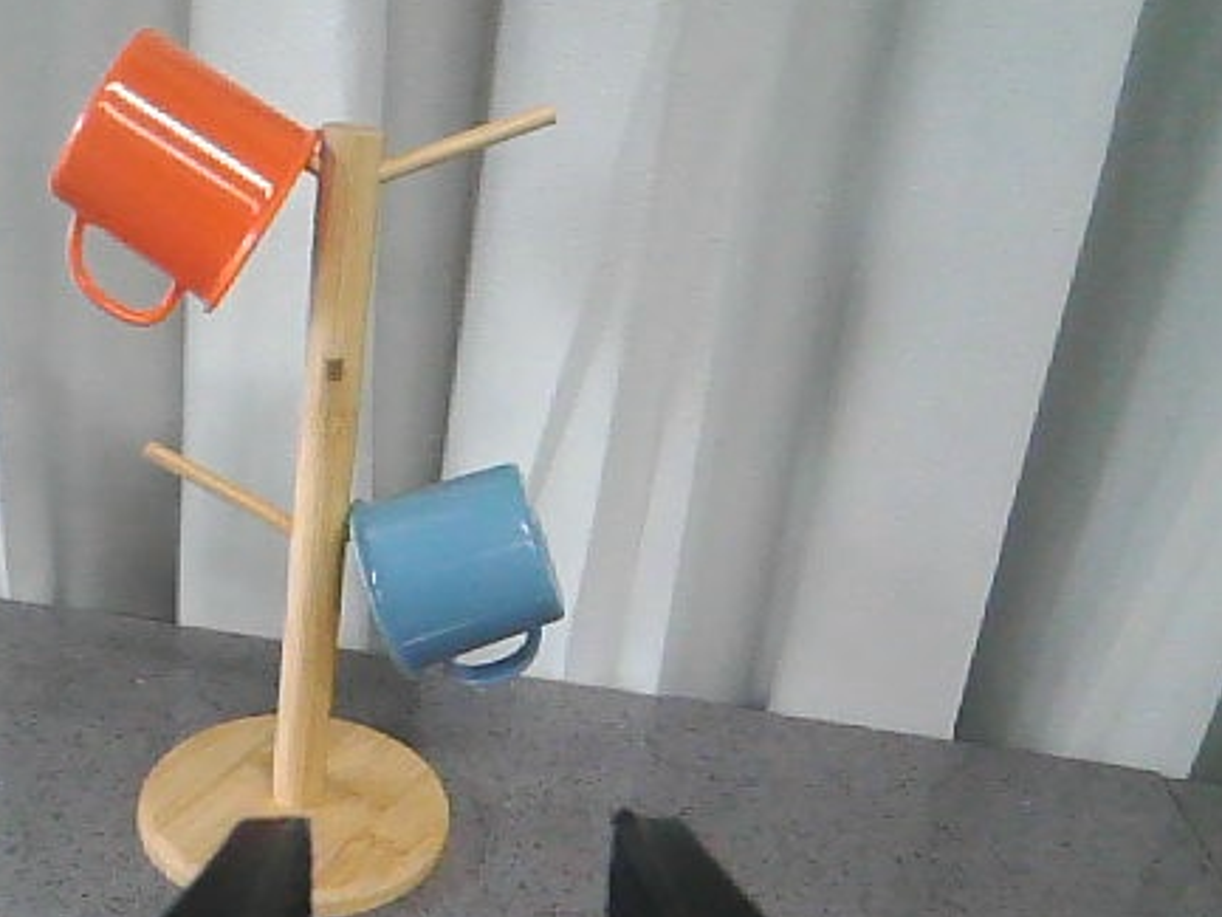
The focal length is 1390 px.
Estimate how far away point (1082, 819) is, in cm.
67.5
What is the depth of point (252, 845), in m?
0.10
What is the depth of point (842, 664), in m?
0.72
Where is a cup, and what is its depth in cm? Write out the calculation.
Location: (455, 565)
Endpoints: (372, 607), (549, 558)
Size in the image = sqrt((549 - 372)**2 + (607 - 558)**2) = 184 px
Actual size ~ 7.0 cm
Depth = focal length * actual size / size in the image = 1390 * 7.0 / 184 = 52.9 cm
